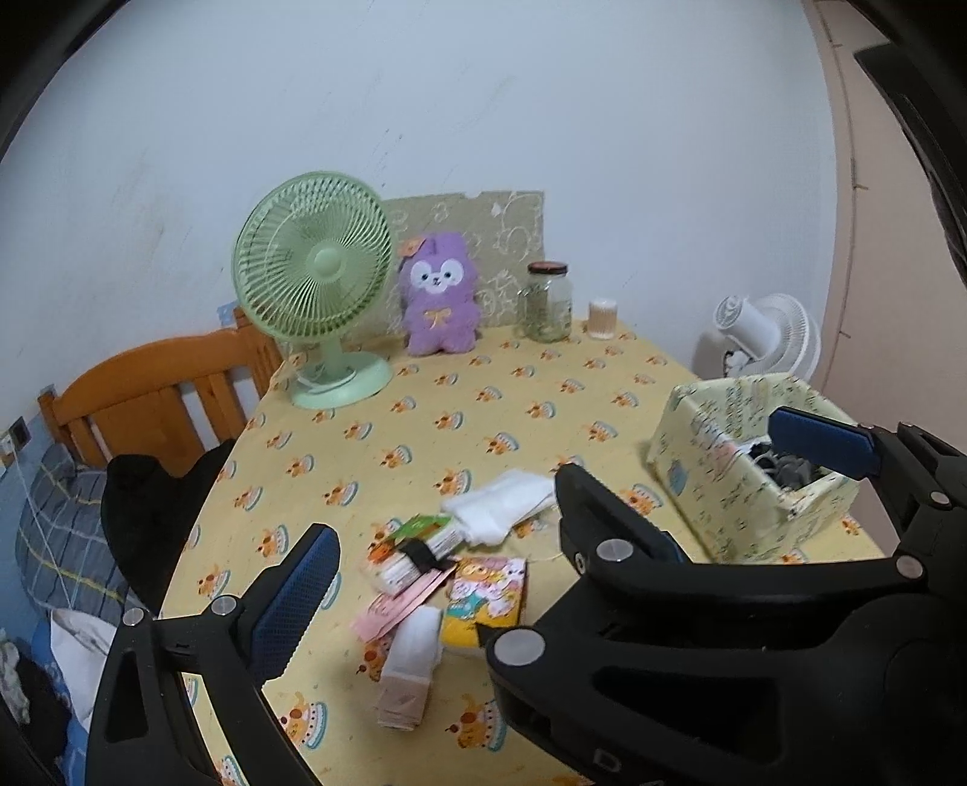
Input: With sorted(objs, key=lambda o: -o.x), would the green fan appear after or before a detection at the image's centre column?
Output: after
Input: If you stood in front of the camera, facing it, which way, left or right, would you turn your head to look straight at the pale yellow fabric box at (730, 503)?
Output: left
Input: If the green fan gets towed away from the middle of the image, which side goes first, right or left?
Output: left
